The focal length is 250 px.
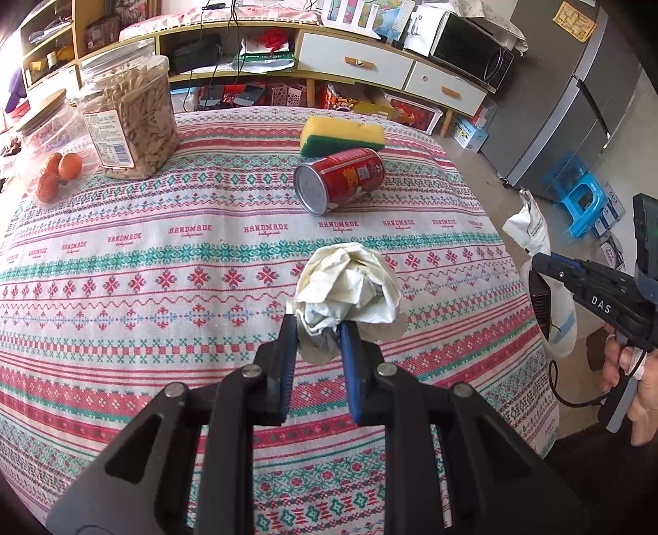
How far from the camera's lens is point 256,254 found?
211 mm

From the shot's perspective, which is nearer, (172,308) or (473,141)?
(172,308)

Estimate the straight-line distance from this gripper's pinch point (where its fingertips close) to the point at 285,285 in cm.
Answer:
7.6

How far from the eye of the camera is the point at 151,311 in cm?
16.0

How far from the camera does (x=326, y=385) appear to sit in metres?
0.165

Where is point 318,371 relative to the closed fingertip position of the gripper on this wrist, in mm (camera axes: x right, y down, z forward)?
(0, 46, 39)

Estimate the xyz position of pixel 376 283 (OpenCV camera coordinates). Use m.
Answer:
(0.025, 0.011, 0.108)

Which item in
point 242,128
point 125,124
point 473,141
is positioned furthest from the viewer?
point 473,141

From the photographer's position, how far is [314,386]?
0.163 metres

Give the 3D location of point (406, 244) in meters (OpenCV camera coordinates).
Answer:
(0.092, -0.015, 0.250)

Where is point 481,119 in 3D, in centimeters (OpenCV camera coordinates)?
(93.7, -79.5, 106.2)

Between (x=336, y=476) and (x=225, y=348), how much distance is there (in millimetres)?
123

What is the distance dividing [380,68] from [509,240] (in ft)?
2.914

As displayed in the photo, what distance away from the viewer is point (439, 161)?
381mm

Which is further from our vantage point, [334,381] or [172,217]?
[172,217]

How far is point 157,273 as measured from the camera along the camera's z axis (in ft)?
0.576

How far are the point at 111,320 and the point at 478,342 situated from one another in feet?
1.081

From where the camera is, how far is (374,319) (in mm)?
102

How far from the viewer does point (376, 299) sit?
4.28 inches

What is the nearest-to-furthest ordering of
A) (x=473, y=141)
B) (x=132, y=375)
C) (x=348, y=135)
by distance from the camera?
(x=132, y=375) → (x=348, y=135) → (x=473, y=141)

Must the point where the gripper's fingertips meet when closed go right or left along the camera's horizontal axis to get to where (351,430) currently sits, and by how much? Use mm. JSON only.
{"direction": "right", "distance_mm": 24}

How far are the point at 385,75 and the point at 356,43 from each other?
202 mm

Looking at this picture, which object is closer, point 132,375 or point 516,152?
point 132,375

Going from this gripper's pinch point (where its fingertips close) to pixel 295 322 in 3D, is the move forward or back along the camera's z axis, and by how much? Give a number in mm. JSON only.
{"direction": "back", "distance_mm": 21}

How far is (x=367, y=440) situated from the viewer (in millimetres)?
146

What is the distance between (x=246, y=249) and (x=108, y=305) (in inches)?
5.28

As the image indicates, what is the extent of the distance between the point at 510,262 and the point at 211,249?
37.6cm
